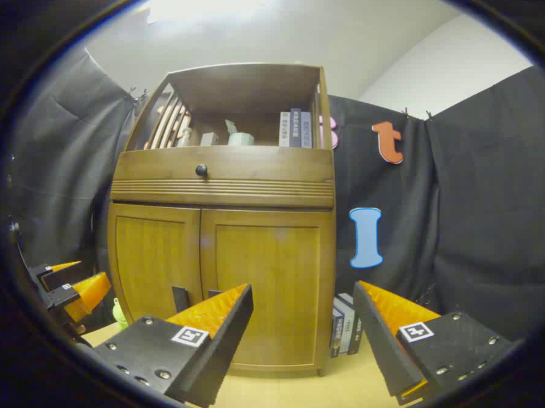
**Question:** Next: the spot at pixel (347, 118) or the spot at pixel (199, 214), which is closer to the camera?
**Answer:** the spot at pixel (199, 214)

**Question:** What distance is the spot at pixel (296, 235) from the camera at in metres?
**Answer:** about 0.383 meters

**Question:** If I'm looking through this camera, how far away is the spot at pixel (316, 322) in metres?
**Answer:** about 0.354 meters

**Question:** Compute the depth of the spot at pixel (291, 268) in camera coordinates. In metres, please.
**Answer:** about 0.373 meters

**Question:** Can you tell me whether the spot at pixel (194, 311) or the spot at pixel (409, 131) is closer to the camera?
**Answer:** the spot at pixel (194, 311)

**Question:** how far away is the spot at pixel (199, 214) from the spot at pixel (296, 235)
In metres, please.
**Answer:** about 0.207 meters

